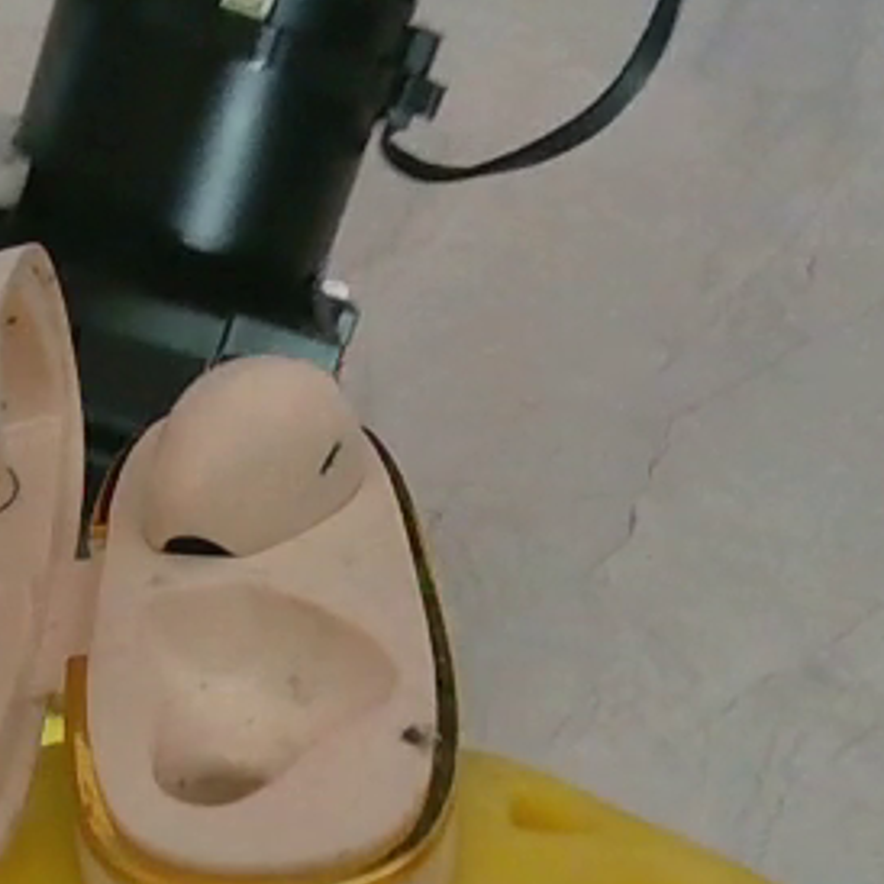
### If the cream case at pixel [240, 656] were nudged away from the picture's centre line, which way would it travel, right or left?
Left

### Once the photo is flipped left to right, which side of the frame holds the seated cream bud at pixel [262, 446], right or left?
Right

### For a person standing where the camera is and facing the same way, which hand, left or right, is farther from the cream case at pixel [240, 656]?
Right

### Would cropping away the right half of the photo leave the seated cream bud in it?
Yes

